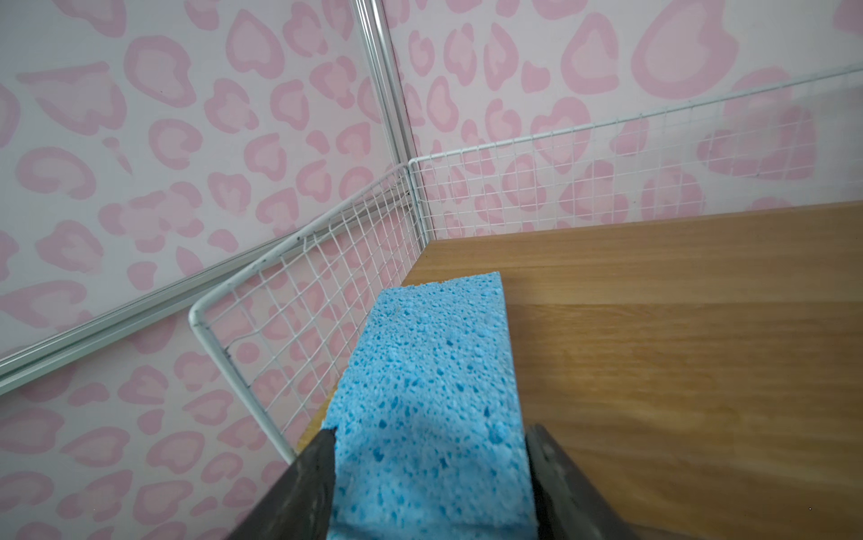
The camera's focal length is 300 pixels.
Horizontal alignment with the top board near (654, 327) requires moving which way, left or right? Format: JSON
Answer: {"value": "right"}
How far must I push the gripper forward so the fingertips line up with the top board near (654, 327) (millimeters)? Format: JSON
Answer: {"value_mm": 48}
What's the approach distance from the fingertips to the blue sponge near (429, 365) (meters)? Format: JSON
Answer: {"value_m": 0.039}
